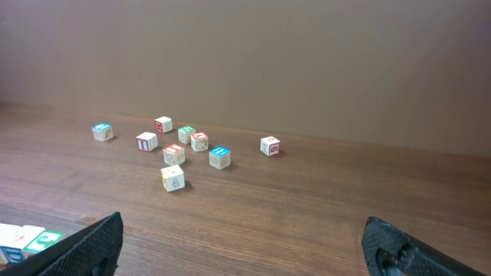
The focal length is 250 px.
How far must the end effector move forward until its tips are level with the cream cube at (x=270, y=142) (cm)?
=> about 39.5 centimetres
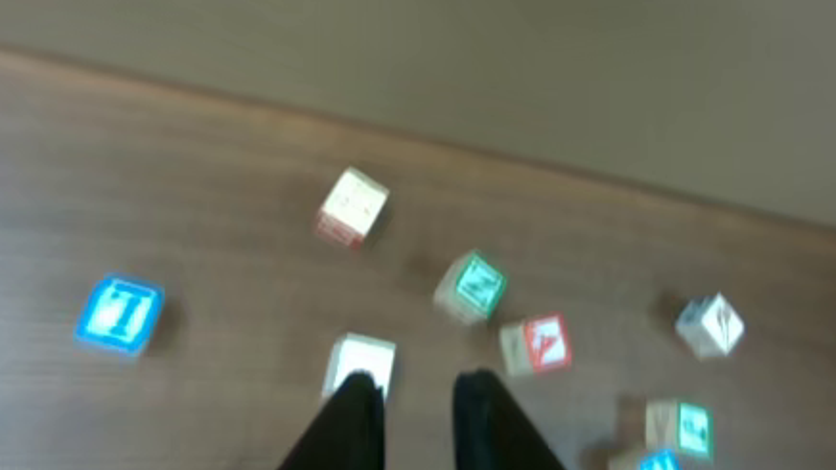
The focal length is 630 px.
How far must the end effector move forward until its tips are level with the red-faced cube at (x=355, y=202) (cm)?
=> about 26.3 centimetres
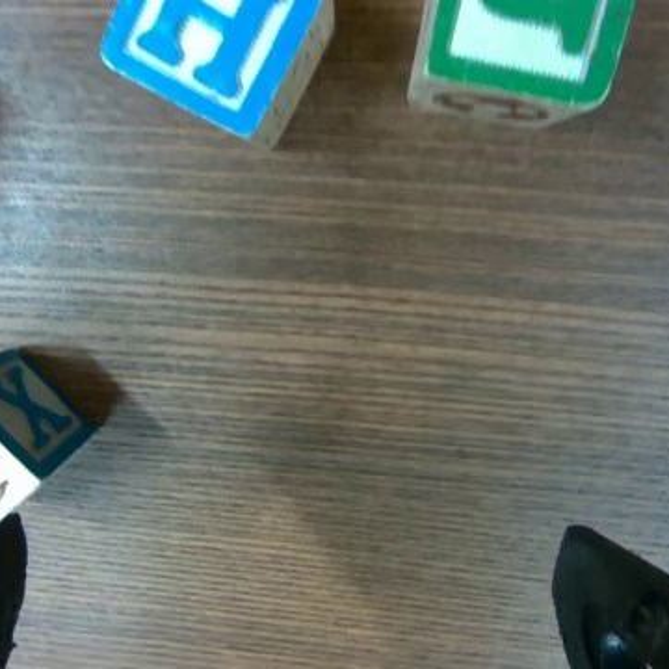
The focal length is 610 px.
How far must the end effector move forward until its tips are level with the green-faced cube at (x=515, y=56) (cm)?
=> about 3.6 centimetres
